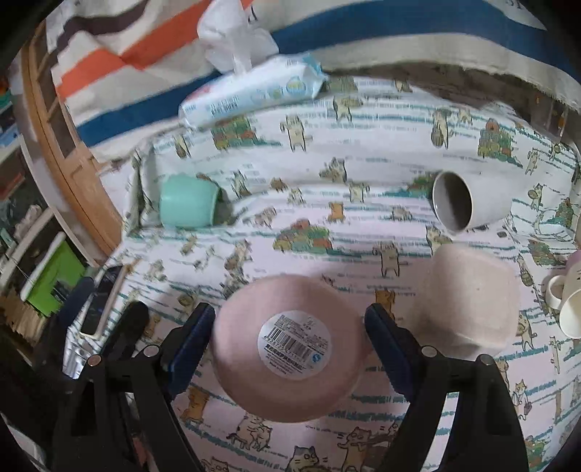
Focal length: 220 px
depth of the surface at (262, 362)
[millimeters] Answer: About 89 mm
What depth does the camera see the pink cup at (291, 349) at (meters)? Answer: About 0.093 m
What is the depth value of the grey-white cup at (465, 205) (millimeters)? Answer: About 252 mm
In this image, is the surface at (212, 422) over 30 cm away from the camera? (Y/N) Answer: N
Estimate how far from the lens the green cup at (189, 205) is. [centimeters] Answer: About 33.1 cm
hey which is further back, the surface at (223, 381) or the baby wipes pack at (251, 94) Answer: The baby wipes pack at (251, 94)
